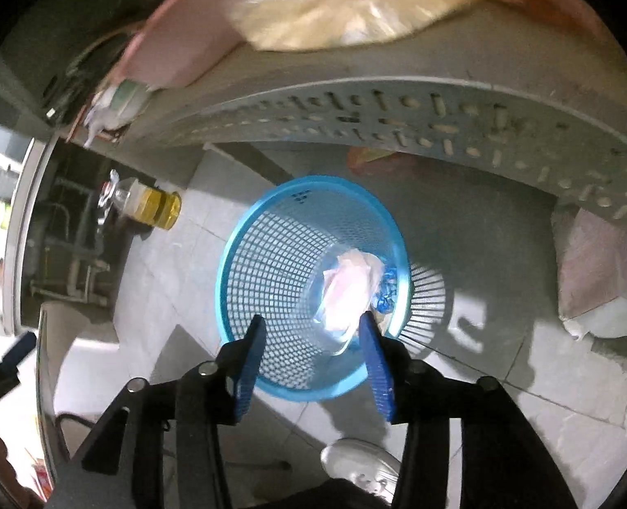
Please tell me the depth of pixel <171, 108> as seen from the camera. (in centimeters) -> That's 22.4 cm.
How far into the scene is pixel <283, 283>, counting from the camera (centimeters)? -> It's roughly 38.7 cm from the lens.
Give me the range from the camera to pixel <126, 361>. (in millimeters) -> 979 mm.
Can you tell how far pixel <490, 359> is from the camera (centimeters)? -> Pixel <490, 359> sits about 29.3 cm away.
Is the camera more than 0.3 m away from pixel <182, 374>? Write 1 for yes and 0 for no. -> 1
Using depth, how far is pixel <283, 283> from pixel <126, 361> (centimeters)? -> approx 123.5 cm
